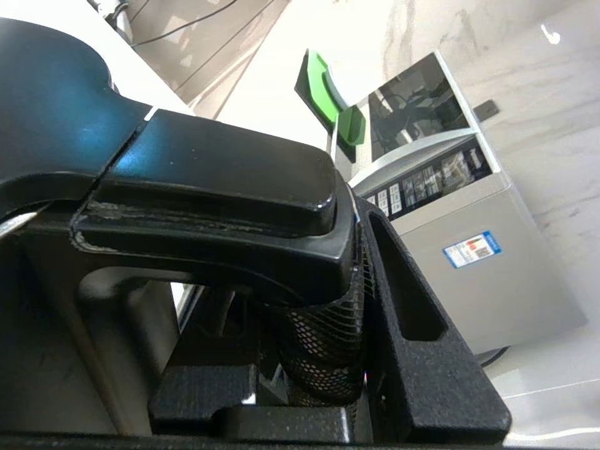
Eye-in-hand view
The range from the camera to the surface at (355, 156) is 897 mm.
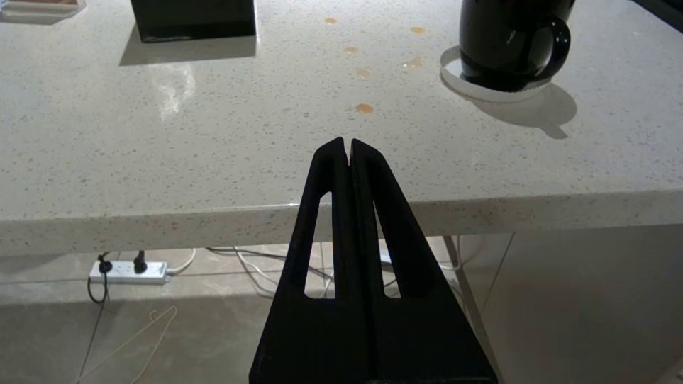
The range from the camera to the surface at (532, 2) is 372 mm.
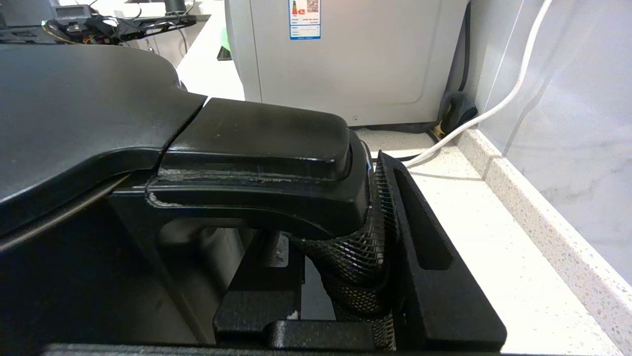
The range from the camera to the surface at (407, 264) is 78 mm.
